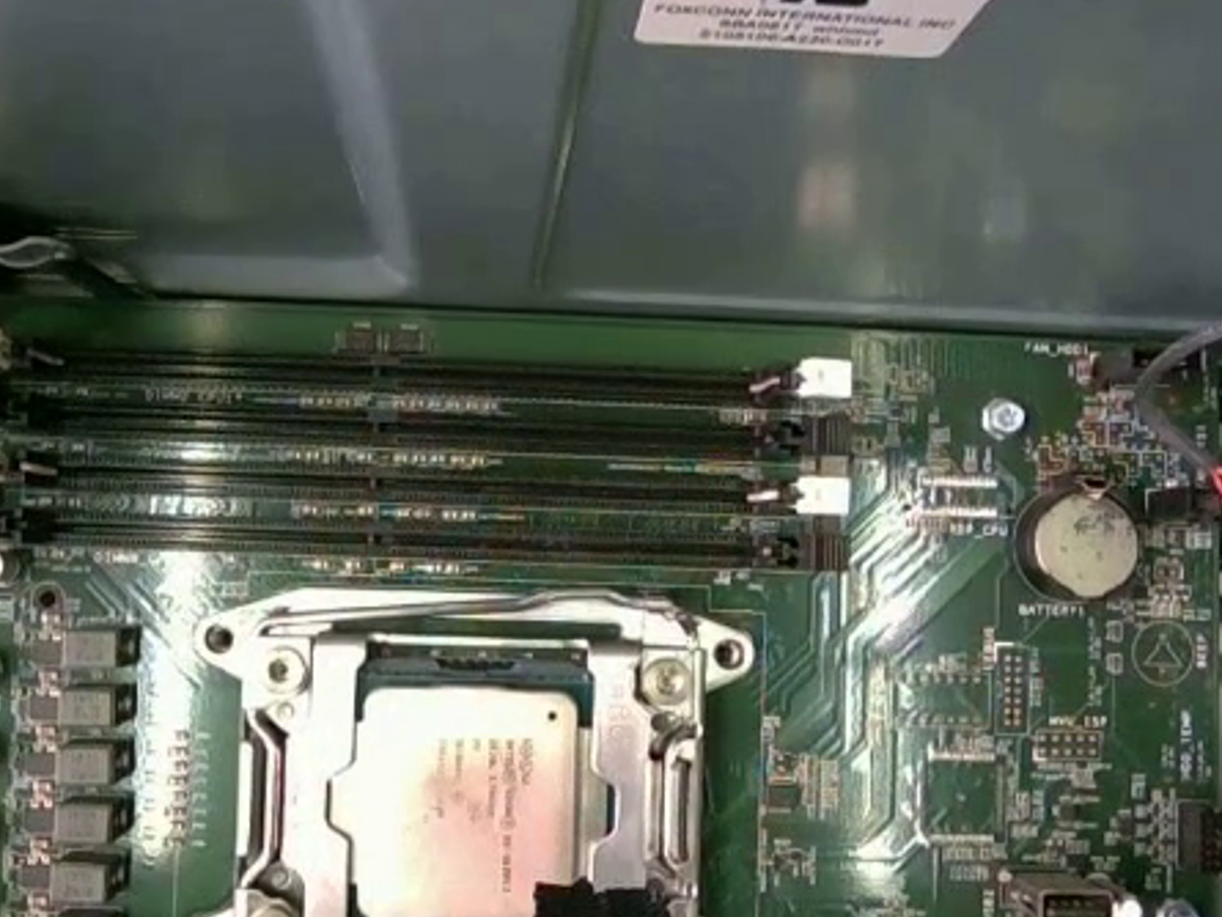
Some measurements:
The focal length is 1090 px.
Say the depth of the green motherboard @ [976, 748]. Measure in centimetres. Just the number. 20.5
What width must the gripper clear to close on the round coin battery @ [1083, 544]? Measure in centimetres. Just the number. 2.3
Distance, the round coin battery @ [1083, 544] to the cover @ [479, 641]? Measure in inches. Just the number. 4.5
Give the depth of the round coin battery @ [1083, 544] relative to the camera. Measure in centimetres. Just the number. 20.2
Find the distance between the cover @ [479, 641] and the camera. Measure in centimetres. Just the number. 19.6
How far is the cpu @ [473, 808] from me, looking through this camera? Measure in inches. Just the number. 7.6
